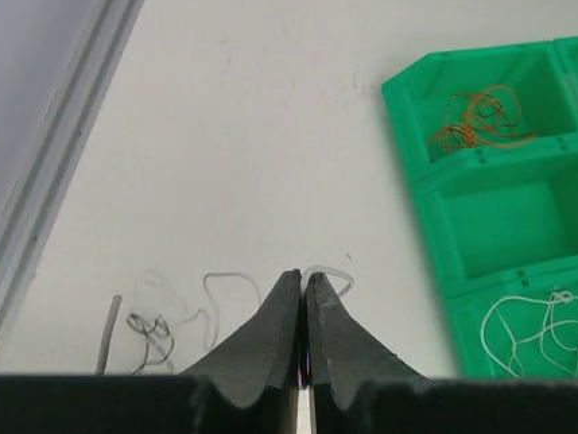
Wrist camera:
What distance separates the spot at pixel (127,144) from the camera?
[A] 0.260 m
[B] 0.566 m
B
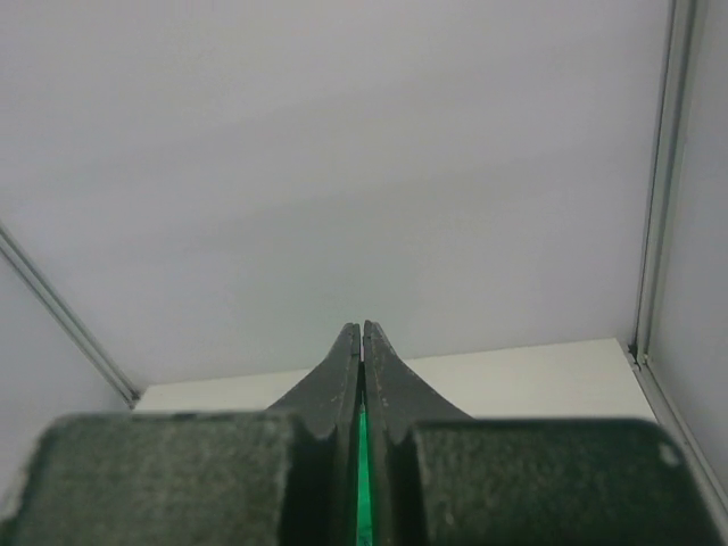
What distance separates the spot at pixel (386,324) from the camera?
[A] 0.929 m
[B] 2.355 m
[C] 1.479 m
A
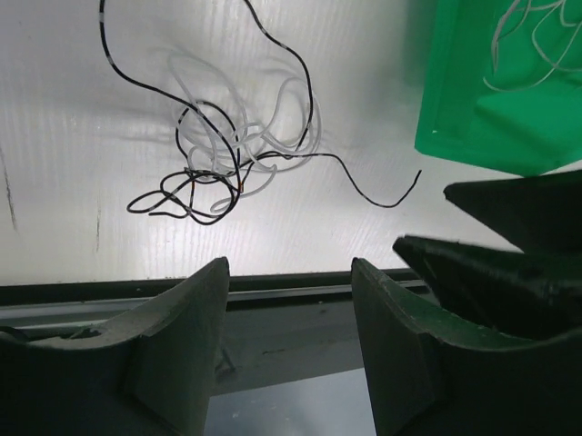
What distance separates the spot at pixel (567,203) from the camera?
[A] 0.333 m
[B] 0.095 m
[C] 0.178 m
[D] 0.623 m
C
